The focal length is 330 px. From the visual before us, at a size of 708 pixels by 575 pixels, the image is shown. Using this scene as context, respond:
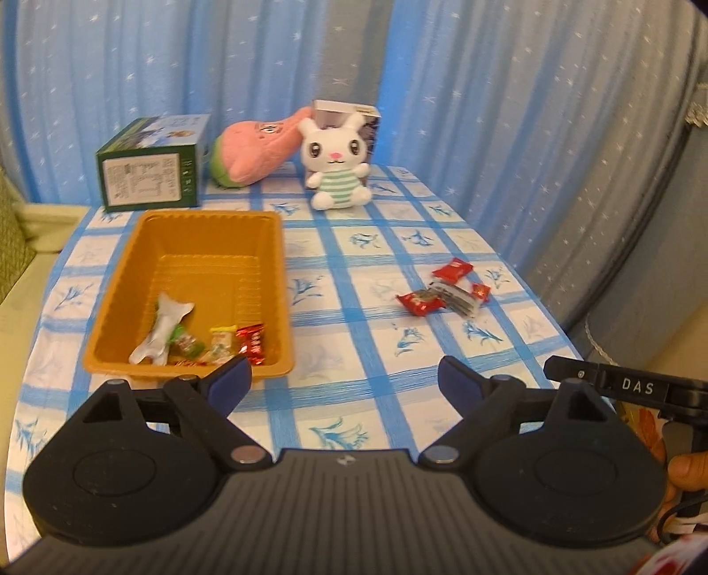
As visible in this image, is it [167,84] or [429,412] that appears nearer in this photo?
[429,412]

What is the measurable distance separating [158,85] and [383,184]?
68.6cm

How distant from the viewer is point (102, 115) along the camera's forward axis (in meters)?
0.734

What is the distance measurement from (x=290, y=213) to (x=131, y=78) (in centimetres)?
68.0

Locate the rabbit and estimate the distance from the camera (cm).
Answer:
(334, 164), 58.8 cm

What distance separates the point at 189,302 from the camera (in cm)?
40.1

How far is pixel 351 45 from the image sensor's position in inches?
25.52

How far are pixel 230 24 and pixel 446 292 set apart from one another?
81.3 cm

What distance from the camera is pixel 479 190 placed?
933mm

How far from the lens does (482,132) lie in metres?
0.834

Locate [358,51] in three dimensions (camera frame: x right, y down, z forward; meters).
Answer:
(0.030, -0.551, 0.659)

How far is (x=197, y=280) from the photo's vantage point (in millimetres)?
432

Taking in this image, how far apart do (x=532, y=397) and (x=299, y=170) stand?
778mm

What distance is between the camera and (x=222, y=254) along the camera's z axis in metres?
0.476

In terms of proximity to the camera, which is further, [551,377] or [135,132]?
[135,132]

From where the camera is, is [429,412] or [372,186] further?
[372,186]

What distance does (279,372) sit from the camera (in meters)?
0.284

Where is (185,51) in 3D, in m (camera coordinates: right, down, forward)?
(-0.435, -0.621, 0.661)
